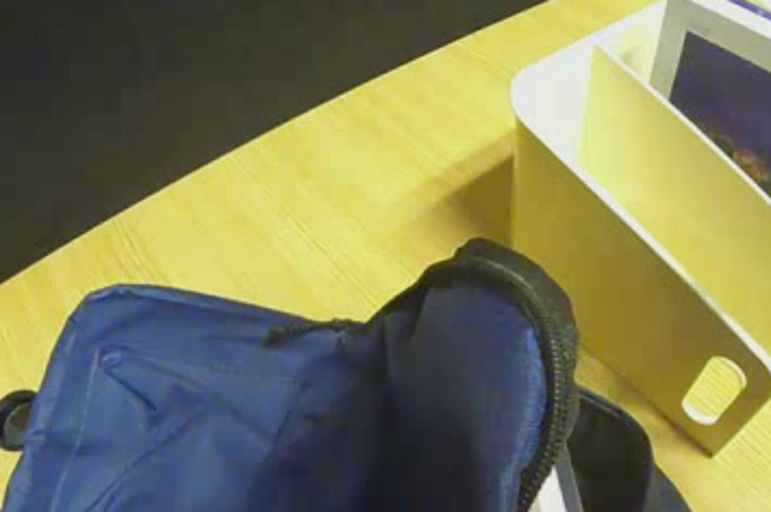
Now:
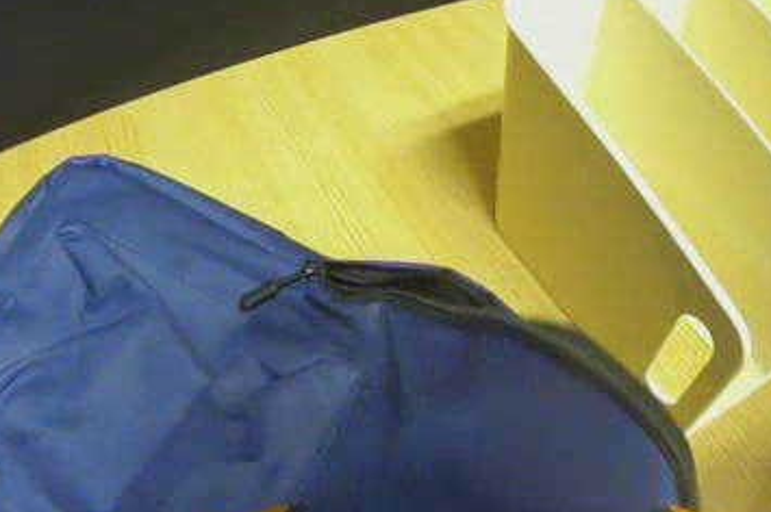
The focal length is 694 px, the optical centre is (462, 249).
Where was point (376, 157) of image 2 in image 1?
[386, 234]
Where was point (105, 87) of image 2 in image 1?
[101, 201]
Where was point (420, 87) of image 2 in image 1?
[408, 155]
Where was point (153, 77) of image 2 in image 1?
[146, 183]
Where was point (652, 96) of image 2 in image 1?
[648, 155]
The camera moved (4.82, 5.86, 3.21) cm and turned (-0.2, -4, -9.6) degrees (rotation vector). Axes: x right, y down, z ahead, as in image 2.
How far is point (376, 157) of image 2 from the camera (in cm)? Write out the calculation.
Match in image 1: (386, 234)
Lens distortion: too large to triangulate
Depth ≈ 54.0 cm
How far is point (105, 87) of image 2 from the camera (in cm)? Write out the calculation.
Match in image 1: (101, 201)
Lens distortion: too large to triangulate
Depth ≈ 52.7 cm
